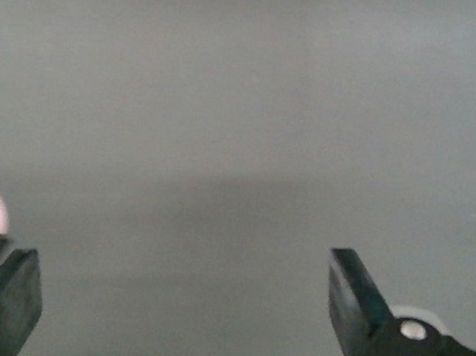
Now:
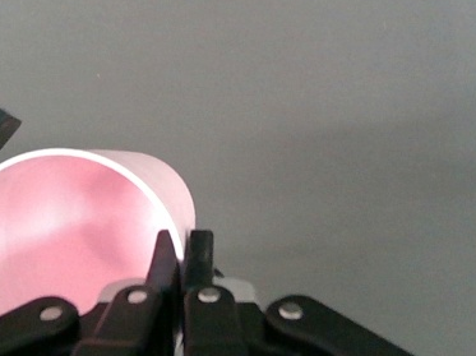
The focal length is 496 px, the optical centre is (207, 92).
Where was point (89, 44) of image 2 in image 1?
[21, 75]
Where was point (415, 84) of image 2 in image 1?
[280, 130]
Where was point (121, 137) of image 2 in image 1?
[40, 152]
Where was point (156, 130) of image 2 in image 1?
[68, 149]
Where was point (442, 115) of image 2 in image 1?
[301, 158]
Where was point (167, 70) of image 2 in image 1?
[81, 101]
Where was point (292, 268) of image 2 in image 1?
[172, 276]
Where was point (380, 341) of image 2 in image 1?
on the gripper
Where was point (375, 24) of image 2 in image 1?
[249, 79]
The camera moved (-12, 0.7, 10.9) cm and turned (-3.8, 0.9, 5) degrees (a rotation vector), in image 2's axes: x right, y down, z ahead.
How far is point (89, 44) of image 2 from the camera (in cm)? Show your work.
Match in image 1: (21, 75)
Lens distortion: small
Corrected for the turn = (21, 75) rotated by (3.8, -0.9, -5) degrees = (9, 59)
Disparity in x = 9 - 89 = -80 px
Pixels from centre = 9 - 207 = -198 px
Depth = (focal length * move right - pixels from centre * move ahead) / disparity = (496 * (-12) - (-198) * 10.9) / (-80) = (-5952 - (-2158.2)) / (-80) = -3793.8 / (-80) = 47.4 cm
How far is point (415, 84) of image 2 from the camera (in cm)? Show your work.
Match in image 1: (280, 130)
Lens distortion: small
Corrected for the turn = (280, 130) rotated by (3.8, -0.9, -5) degrees = (273, 91)
Disparity in x = 273 - 415 = -142 px
Pixels from centre = 273 - 207 = 66 px
Depth = (focal length * move right - pixels from centre * move ahead) / disparity = (496 * (-12) - 66 * 10.9) / (-142) = (-5952 - 719.4) / (-142) = -6671.4 / (-142) = 47.0 cm
